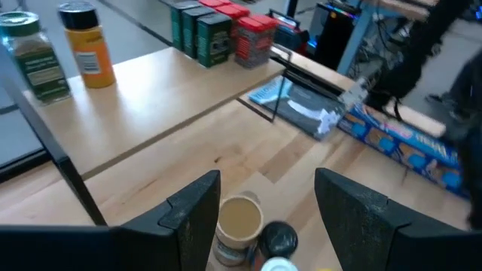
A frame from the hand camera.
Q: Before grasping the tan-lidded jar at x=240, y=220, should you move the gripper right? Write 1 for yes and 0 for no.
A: 0
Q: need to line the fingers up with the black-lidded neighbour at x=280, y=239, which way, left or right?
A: right
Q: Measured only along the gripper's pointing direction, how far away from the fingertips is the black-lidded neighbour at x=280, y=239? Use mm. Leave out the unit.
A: 129
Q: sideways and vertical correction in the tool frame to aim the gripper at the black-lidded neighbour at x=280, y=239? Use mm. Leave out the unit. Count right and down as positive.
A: (34, 152)
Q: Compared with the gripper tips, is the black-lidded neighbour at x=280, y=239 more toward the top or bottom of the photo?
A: bottom
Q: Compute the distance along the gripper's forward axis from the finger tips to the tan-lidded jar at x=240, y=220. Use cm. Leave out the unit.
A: 14.1
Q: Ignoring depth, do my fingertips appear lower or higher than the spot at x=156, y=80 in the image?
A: lower
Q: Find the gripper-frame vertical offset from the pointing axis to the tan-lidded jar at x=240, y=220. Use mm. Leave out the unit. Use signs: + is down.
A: 136
